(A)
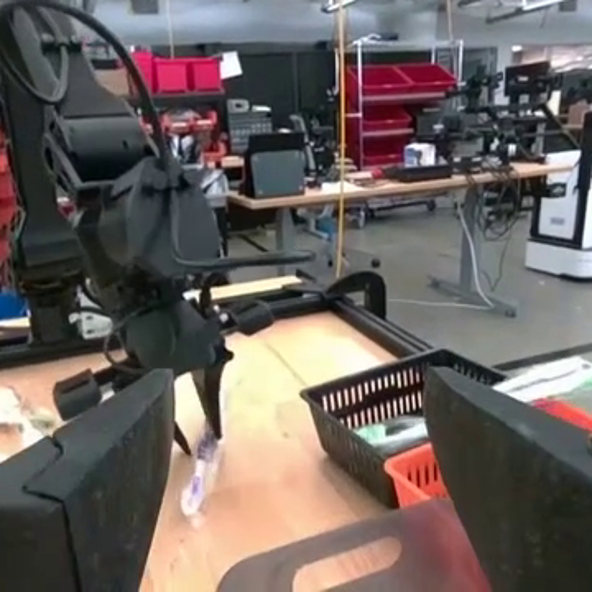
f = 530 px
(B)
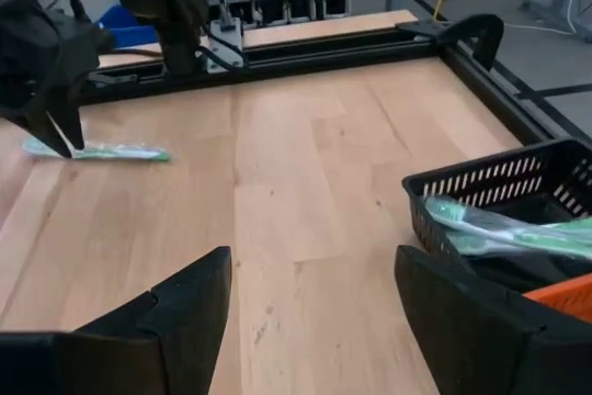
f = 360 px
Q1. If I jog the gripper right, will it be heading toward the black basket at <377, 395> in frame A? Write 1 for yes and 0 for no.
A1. 1

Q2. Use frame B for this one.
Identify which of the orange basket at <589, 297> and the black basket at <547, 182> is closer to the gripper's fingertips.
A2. orange basket

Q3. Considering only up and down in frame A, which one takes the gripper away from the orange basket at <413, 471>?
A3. up

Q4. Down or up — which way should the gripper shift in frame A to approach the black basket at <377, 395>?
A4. down

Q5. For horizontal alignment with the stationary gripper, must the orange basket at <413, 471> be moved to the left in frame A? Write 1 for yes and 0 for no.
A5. 1

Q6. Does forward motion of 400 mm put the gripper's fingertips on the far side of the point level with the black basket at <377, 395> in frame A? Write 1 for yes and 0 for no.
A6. 1

